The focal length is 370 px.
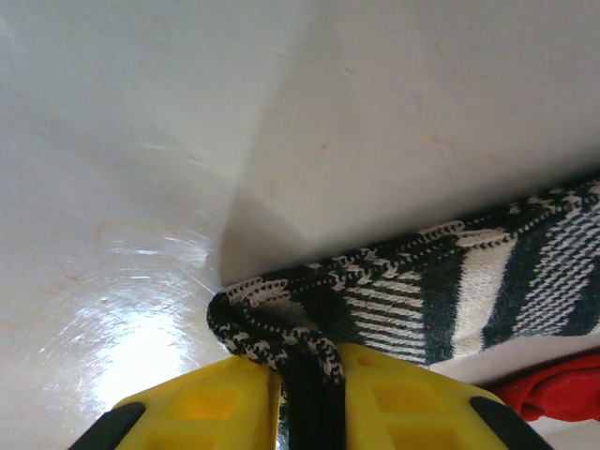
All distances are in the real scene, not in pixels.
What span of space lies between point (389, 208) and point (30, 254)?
6.8 centimetres

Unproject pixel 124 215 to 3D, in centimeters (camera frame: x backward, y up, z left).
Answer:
(-6.3, 0.2, 3.0)

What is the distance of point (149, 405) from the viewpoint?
63 mm

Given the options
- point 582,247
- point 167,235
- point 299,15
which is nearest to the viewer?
point 299,15

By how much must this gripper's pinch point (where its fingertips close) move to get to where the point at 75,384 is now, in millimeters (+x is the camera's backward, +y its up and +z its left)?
(-13, -12, 67)

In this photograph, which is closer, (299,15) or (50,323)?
(299,15)

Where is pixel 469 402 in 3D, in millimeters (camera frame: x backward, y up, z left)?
(-62, -30, -29)

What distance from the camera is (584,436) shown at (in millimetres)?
513

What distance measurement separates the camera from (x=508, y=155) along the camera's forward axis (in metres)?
0.072

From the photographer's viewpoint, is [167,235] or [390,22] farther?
[167,235]

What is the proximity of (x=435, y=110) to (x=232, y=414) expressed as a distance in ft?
0.198

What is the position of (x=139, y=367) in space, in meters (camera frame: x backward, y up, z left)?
(-0.107, -0.042, 0.047)

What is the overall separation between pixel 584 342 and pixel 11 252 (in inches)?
9.55

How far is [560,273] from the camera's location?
0.319 feet

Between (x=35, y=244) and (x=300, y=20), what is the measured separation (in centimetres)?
5.8

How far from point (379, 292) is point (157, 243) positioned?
0.164ft

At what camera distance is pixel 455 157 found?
0.070 m

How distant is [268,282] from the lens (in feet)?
0.267

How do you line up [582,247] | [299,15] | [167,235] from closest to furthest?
[299,15] < [167,235] < [582,247]

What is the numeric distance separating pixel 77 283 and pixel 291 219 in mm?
45

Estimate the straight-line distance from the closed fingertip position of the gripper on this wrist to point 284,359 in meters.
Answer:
0.019

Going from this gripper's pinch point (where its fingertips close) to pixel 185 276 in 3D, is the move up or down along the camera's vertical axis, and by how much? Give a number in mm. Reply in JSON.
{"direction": "up", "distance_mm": 24}

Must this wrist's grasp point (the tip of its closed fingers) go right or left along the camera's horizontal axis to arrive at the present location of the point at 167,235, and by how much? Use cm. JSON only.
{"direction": "left", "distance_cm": 2.7}

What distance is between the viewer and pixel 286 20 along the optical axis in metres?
0.045

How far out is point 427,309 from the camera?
97 mm

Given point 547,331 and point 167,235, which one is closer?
point 167,235

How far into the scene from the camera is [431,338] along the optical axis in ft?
0.363
